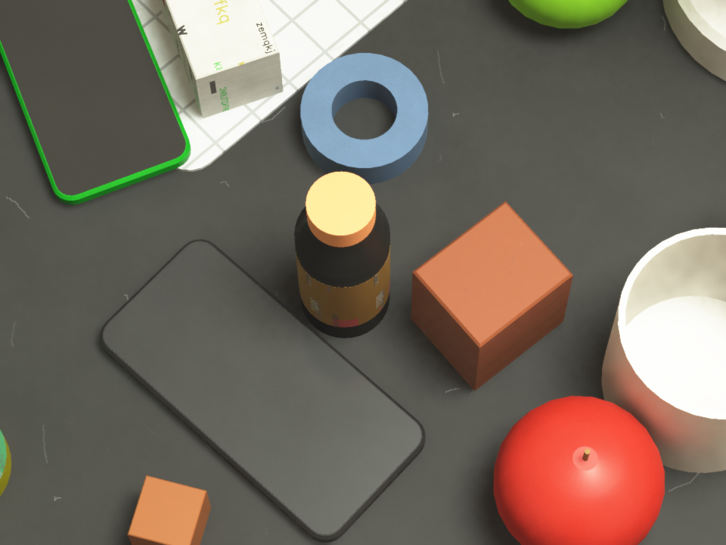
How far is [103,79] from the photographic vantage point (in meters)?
1.07

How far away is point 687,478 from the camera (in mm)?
1003

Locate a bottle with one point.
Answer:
(342, 256)

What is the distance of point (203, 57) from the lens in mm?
1036

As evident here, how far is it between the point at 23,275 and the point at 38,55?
0.11 m

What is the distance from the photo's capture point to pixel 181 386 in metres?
1.01

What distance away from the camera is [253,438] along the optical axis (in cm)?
100.4

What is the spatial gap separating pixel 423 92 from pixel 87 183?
0.552ft

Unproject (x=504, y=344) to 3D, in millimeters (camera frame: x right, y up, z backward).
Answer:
(64, -32, -988)

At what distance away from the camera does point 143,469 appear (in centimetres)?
100.8

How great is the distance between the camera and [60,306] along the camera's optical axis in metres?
1.04

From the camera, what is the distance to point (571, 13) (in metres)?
1.05

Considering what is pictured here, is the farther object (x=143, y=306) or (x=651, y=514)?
(x=143, y=306)

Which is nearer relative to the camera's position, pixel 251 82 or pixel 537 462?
pixel 537 462

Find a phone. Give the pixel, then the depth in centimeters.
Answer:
(263, 390), 101.3 centimeters

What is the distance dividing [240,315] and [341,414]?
68 millimetres

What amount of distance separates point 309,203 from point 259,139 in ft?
0.46

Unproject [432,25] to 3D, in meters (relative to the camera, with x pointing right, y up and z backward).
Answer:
(0.035, 0.124, -1.093)
